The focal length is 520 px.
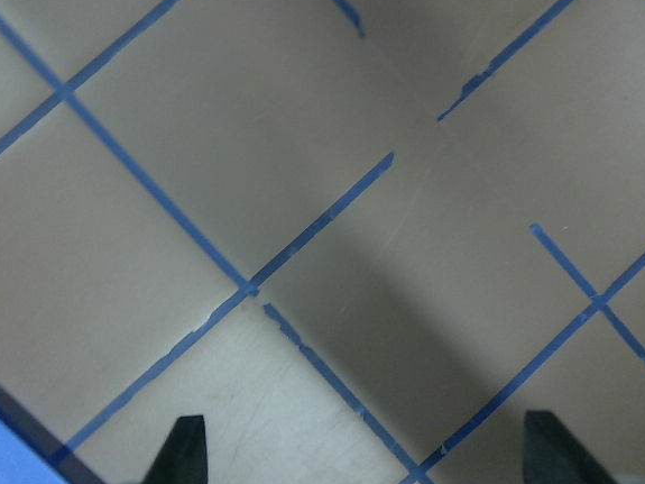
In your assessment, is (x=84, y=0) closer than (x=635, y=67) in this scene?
Yes

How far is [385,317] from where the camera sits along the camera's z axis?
1.615 ft

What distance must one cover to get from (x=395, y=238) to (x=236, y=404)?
21.5 cm

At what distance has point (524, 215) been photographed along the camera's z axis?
498mm

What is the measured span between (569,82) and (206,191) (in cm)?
36.1

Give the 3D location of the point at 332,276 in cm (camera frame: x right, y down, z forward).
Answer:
(0.9, 3.3, 48.7)

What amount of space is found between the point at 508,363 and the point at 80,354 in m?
0.401

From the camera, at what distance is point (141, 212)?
472mm

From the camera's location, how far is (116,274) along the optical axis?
0.472m

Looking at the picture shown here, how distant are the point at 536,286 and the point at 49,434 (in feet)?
1.556

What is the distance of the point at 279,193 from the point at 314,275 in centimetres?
8.3

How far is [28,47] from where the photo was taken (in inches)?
17.98

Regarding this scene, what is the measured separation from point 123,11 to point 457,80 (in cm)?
31.2

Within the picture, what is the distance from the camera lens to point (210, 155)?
0.474 metres

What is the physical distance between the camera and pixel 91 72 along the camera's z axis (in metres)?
0.461

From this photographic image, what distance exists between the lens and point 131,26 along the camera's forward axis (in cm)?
46.4

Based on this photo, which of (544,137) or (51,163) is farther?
(544,137)

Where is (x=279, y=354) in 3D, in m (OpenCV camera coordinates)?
(-0.040, 0.105, 0.486)

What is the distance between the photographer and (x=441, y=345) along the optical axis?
0.497m

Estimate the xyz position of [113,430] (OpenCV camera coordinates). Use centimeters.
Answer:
(-19.1, 17.3, 47.8)
